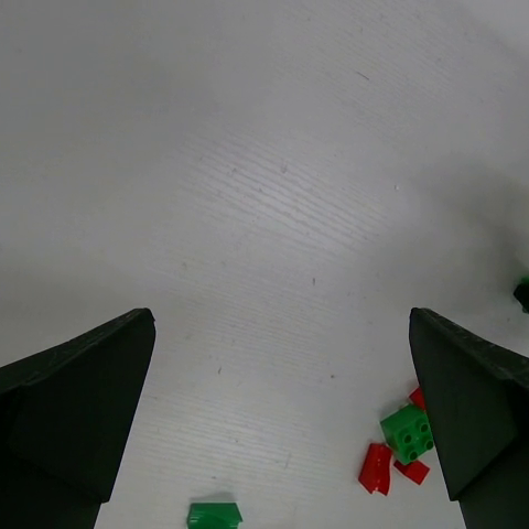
Question: Left or right of the gripper: the green lego at (406, 429)?
Answer: The green lego at (406, 429)? right.

Question: How far ahead of the fingertips is the green lego at (406, 429), measured along the gripper's pointing direction?
Answer: Approx. 2.9 cm.

